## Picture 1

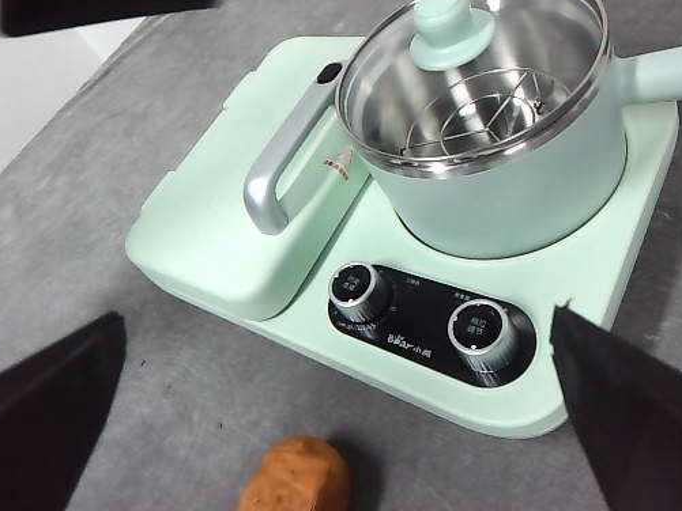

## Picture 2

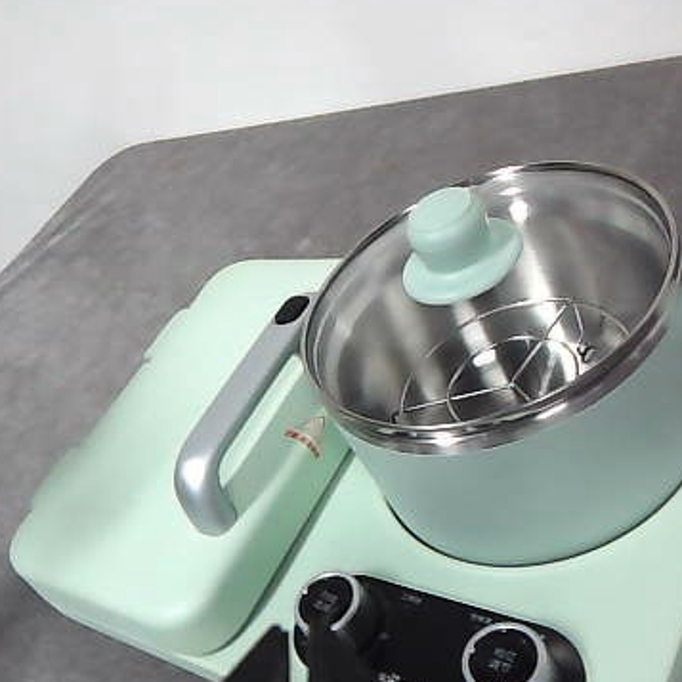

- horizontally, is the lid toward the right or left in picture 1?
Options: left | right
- right
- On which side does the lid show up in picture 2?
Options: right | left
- right
